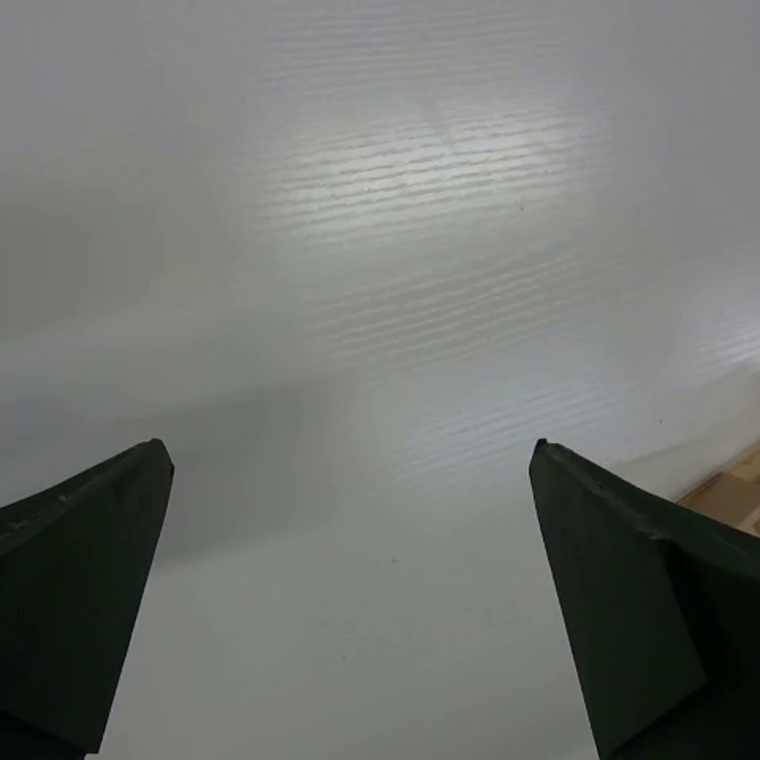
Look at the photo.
If the gripper were to line up with the light-tan wooden block at (743, 505), would it shift left or right?
A: left
B: right
Answer:
B
How far to go forward till I'm level with the light-tan wooden block at (743, 505)?
A: 2.5 cm
B: 6.5 cm
C: 1.5 cm
D: 4.0 cm
Answer:
B
